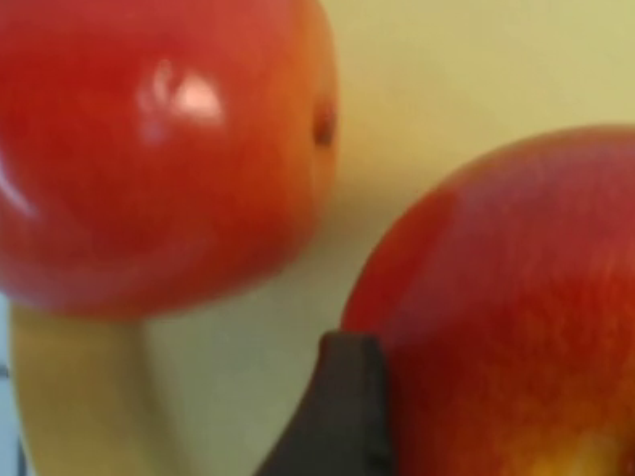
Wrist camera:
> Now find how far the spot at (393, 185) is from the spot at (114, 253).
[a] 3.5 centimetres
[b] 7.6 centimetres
[b]
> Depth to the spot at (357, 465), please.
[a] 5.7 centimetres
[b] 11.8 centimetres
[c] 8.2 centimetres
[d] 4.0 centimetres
[c]
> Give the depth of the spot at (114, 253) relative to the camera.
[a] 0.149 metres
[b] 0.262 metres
[a]
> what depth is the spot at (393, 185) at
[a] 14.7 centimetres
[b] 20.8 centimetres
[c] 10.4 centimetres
[b]
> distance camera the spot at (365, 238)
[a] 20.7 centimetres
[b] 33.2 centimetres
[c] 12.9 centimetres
[a]
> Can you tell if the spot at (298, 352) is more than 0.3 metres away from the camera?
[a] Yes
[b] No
[b]
